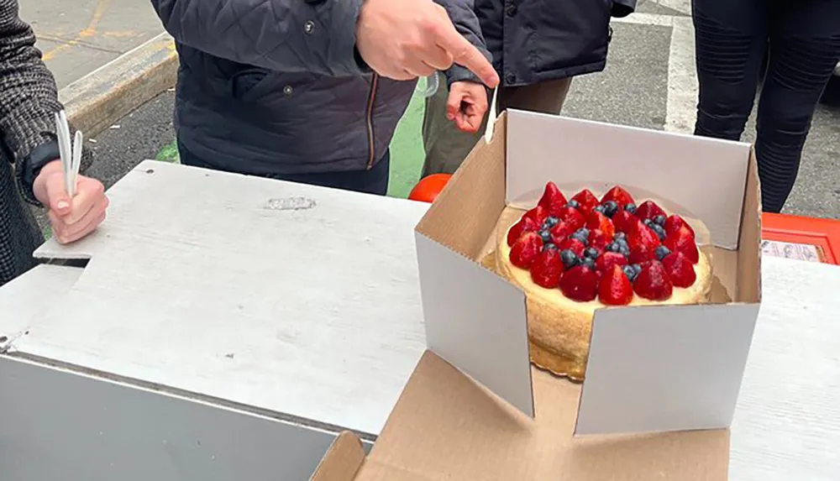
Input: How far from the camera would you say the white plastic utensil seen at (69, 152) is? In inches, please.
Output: ~54.7 in
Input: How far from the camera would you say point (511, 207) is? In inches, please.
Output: ~56.4 in
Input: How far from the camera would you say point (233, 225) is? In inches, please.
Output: ~56.2 in
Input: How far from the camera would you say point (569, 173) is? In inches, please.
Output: ~55.4 in
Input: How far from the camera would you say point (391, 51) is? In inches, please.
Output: ~49.7 in
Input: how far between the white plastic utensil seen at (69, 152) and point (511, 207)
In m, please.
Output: ~0.492 m
